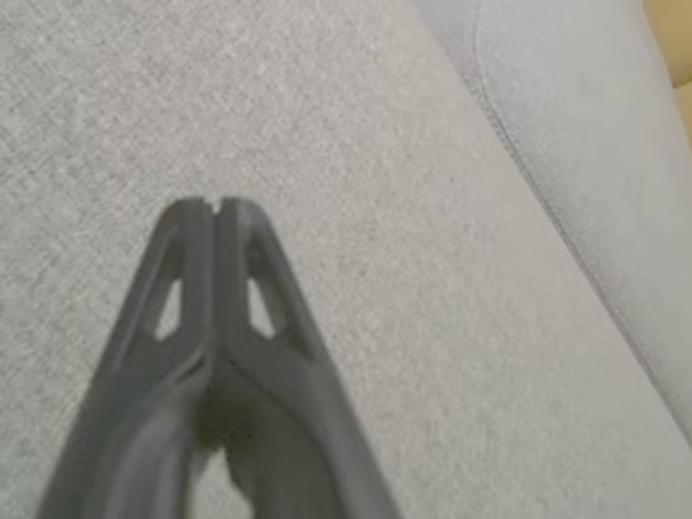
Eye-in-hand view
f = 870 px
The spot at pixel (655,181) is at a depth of 83.1 centimeters.
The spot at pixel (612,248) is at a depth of 70.1 centimeters.
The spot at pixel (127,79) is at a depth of 18.3 centimeters.
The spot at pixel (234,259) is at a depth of 9.0 centimeters.
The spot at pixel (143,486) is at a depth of 6.8 centimeters.
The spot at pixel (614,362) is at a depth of 41.8 centimeters.
